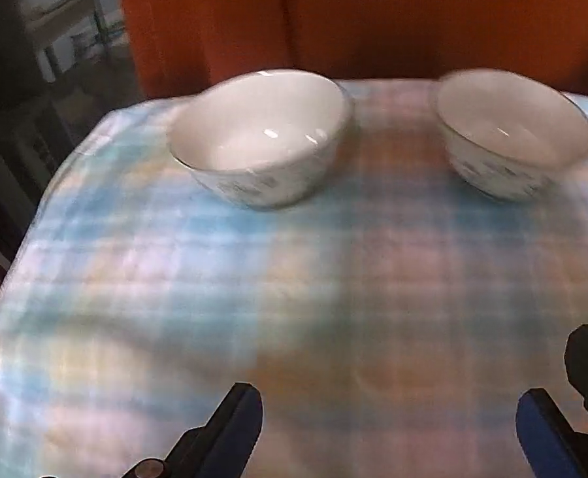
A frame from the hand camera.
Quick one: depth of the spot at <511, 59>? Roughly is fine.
356 mm
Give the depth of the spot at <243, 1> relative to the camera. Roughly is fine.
337 mm
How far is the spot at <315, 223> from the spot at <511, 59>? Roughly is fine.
288 mm
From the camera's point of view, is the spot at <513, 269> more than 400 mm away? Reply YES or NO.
NO
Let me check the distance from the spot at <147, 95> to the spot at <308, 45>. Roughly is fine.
212 mm
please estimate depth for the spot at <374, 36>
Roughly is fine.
368 mm
